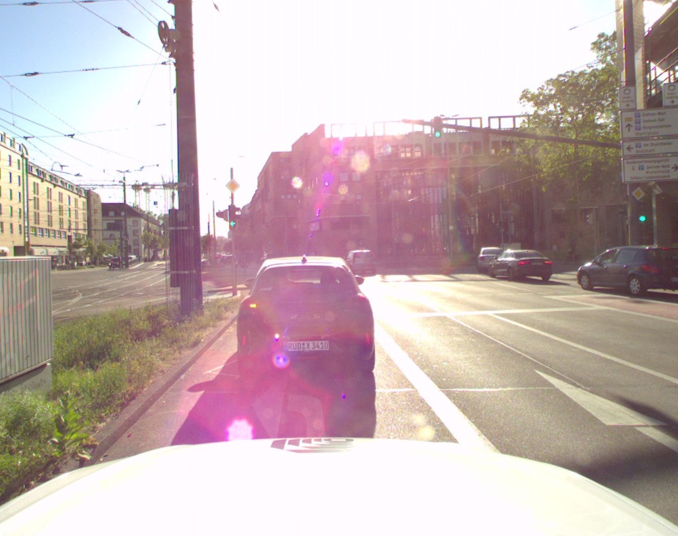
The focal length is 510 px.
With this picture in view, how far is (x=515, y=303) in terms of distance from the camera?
45.3 ft

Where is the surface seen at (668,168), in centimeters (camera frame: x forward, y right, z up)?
(2074, 1282, 390)

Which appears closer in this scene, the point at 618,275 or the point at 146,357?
the point at 146,357

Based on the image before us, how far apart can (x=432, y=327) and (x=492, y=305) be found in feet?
12.7

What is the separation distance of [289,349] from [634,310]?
31.7 ft

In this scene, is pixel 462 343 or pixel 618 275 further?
pixel 618 275

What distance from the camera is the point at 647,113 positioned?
2076cm

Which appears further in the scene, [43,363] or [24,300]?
[43,363]

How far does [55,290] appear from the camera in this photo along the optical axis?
5.24 meters

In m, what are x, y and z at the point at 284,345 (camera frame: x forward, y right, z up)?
(5.59, -0.62, -0.84)

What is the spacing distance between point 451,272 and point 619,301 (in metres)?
17.0

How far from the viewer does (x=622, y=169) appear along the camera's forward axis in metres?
21.0

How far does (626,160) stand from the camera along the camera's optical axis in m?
20.9

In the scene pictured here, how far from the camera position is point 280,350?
556cm

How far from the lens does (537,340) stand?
8564mm

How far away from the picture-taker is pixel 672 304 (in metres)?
13.2

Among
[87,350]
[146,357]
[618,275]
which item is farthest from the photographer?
[618,275]

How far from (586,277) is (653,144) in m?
6.92

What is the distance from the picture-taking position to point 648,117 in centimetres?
2075

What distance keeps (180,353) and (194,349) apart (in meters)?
0.27

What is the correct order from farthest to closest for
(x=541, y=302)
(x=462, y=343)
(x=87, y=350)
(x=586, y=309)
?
(x=541, y=302), (x=586, y=309), (x=462, y=343), (x=87, y=350)

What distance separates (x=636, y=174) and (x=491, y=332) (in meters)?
15.4

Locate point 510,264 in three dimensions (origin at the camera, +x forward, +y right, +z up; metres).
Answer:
(24.11, 7.79, 0.21)
